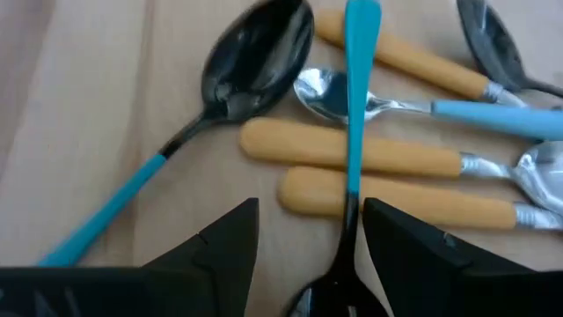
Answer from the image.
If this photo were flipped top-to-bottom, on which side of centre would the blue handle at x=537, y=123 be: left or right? right
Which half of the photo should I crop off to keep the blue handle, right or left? left
